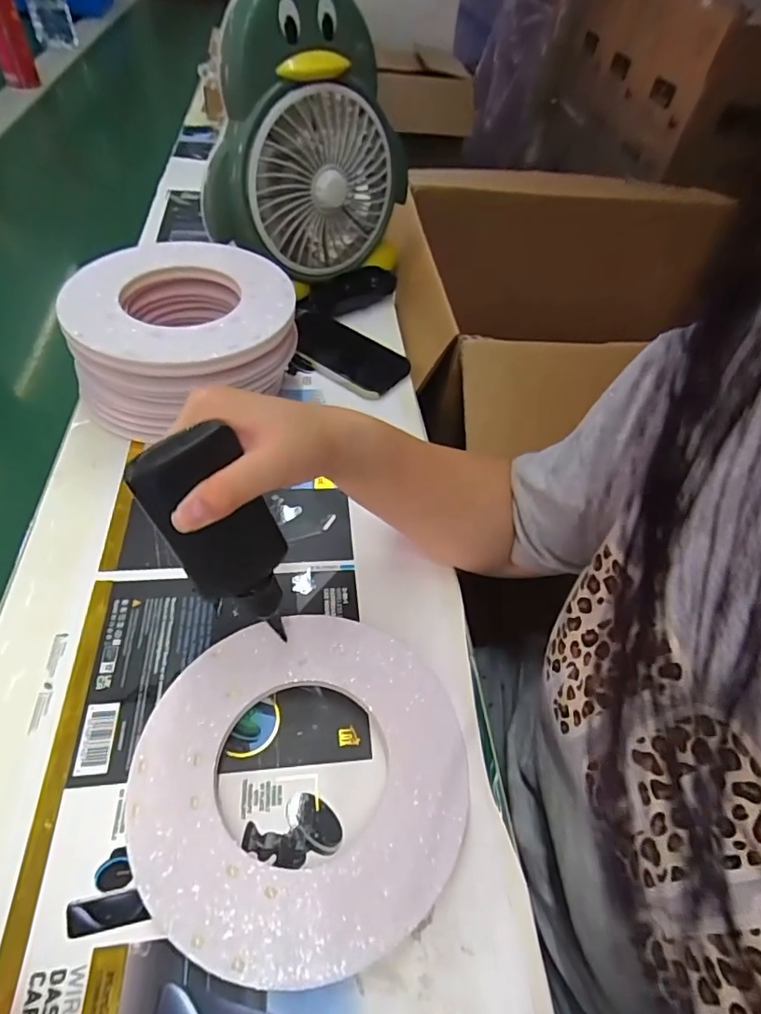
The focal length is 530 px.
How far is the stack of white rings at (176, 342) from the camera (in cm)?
50.7
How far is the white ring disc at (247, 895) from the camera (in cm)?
32.3
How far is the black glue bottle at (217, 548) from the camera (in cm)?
28.6
